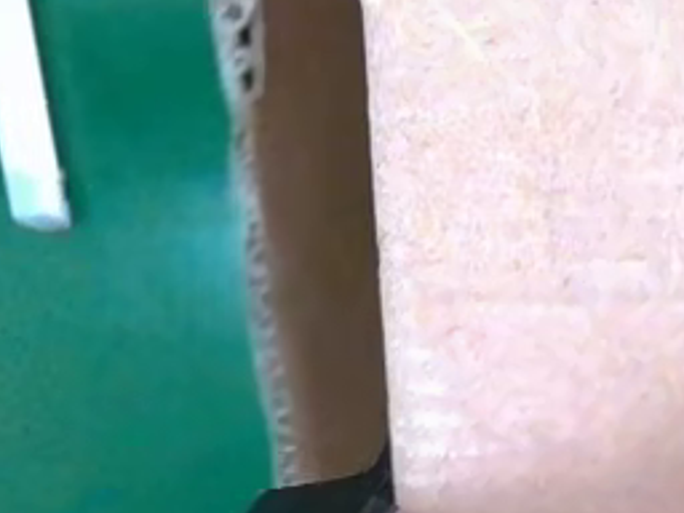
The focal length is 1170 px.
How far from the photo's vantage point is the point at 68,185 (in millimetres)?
1417

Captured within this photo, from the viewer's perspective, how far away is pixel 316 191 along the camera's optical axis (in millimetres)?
222

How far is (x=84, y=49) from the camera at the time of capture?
4.431 ft

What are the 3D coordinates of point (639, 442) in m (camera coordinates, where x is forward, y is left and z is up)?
(0.134, -0.036, -0.022)

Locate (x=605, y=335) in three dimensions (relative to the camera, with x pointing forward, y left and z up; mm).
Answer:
(134, -31, -9)

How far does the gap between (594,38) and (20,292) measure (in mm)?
1428

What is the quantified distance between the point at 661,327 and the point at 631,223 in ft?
0.041

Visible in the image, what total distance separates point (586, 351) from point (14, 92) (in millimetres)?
1337

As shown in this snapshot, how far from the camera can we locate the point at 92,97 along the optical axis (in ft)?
4.475

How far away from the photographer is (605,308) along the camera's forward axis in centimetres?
13.4

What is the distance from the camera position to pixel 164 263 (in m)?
1.379

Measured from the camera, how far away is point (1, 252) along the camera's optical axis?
1.492 meters

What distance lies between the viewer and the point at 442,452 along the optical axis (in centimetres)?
14.0

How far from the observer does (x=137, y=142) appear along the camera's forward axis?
4.426ft

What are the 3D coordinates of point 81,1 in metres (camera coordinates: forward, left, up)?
(1.333, 0.268, 0.265)

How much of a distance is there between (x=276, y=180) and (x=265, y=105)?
1.3 cm

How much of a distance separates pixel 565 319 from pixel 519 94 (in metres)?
0.026
